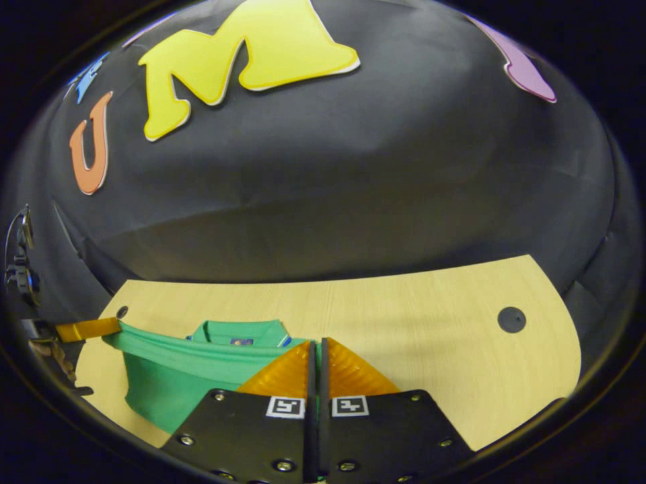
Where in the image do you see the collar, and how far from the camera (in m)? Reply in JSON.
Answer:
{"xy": [235, 331], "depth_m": 0.295}

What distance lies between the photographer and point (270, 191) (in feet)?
0.879

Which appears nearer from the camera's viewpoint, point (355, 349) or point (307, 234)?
point (355, 349)

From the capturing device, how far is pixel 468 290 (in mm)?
276

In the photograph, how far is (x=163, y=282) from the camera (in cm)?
44.7

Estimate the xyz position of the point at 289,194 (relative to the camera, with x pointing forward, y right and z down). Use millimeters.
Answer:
(269, -42, -69)

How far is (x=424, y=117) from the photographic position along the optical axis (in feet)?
0.623

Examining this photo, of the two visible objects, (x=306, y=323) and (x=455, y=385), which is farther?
(x=306, y=323)

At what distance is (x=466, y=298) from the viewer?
0.265 m

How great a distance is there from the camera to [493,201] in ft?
0.808

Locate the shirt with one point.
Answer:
(182,380)

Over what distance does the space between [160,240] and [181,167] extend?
19.8cm

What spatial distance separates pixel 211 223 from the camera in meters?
0.309

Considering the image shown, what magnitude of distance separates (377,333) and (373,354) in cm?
3.5

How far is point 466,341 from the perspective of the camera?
0.206m

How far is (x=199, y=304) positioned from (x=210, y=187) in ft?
0.854

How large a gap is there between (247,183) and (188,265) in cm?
26.4

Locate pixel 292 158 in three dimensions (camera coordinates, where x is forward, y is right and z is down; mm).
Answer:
(239, -36, -114)

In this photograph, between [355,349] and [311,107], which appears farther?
[355,349]
